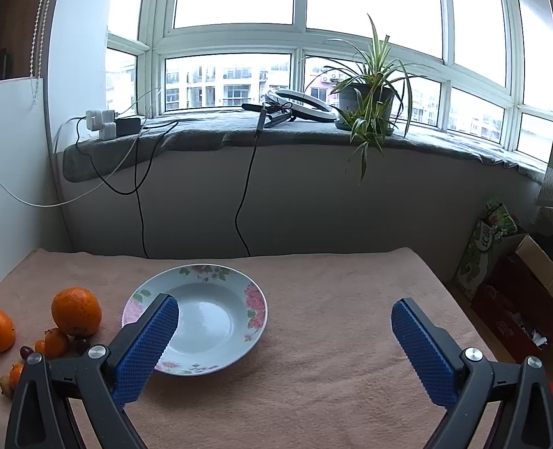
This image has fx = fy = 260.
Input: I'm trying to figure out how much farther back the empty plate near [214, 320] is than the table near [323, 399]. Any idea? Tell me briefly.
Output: Close to 9.5 centimeters.
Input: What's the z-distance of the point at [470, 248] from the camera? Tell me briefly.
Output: Looks like 65.3 centimeters.
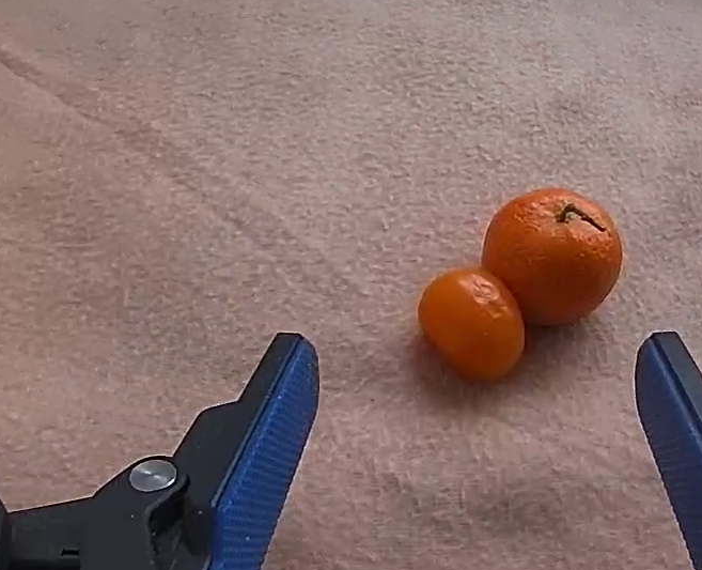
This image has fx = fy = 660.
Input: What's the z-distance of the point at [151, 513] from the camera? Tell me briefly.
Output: Looks like 7.9 centimeters.
